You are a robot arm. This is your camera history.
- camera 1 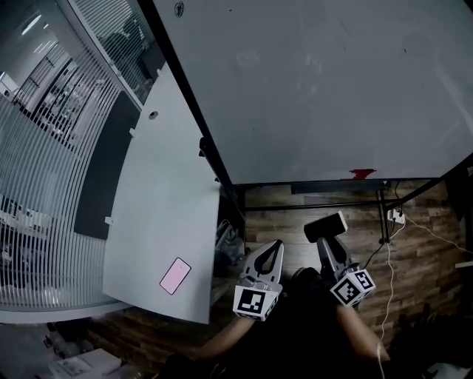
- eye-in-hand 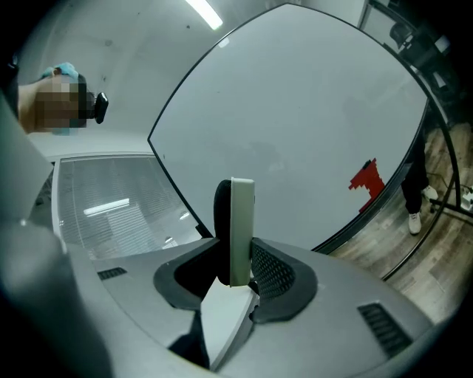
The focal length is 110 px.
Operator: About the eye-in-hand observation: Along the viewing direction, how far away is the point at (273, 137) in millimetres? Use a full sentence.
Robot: The range from the camera to the point at (273, 137) is 270 millimetres.
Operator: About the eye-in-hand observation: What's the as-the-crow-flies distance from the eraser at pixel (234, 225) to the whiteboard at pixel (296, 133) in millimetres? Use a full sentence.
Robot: Going straight from the eraser at pixel (234, 225) to the whiteboard at pixel (296, 133) covers 271 millimetres.
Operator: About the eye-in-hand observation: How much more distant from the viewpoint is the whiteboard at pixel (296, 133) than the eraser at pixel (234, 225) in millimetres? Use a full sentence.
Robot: Along the optical axis, the whiteboard at pixel (296, 133) is offset behind the eraser at pixel (234, 225) by 144 millimetres.
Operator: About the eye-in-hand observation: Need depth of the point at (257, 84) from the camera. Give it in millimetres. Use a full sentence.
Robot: Looking through the camera, the point at (257, 84) is about 259 millimetres away.
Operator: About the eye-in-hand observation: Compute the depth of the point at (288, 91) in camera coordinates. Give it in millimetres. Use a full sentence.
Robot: The camera sees the point at (288, 91) at a depth of 231 millimetres.
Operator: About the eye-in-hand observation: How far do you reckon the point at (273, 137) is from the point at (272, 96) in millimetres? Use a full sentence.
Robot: Between the point at (273, 137) and the point at (272, 96), the distance is 121 millimetres.
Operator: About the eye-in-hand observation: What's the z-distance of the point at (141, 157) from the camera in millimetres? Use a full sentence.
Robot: The point at (141, 157) sits 1122 millimetres from the camera.
